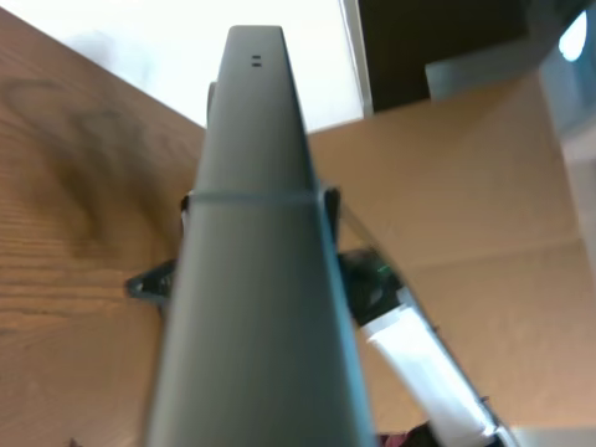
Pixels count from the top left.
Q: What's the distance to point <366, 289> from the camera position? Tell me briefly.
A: Depth: 41.3 cm.
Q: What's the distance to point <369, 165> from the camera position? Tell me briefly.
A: Depth: 109.9 cm.
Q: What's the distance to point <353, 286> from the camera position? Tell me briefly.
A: Depth: 41.2 cm.
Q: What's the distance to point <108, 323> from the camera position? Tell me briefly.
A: Depth: 49.6 cm.
